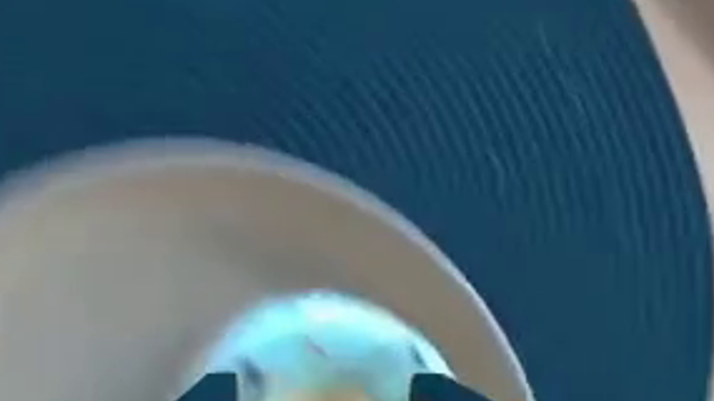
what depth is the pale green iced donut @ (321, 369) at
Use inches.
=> 8.2
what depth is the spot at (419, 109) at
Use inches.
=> 11.1
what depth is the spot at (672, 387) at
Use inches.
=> 10.6
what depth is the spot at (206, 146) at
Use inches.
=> 10.4
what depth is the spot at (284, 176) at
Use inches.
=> 9.2
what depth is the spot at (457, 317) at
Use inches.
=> 9.3
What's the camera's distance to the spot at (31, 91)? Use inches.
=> 10.2
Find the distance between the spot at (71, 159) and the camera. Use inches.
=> 10.0
